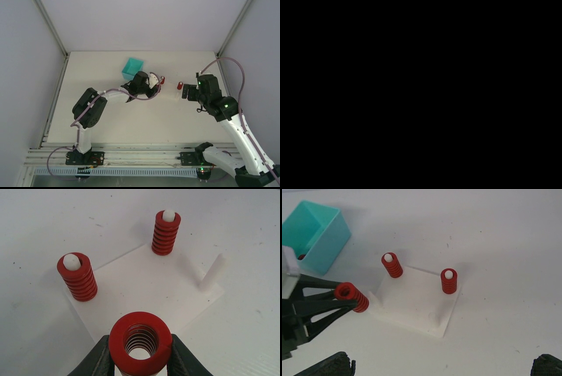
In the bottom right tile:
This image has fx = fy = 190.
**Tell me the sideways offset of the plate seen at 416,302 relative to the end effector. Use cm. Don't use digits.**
left by five centimetres

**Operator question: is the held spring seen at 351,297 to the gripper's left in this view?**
yes

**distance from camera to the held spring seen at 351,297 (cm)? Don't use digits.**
twenty-seven centimetres

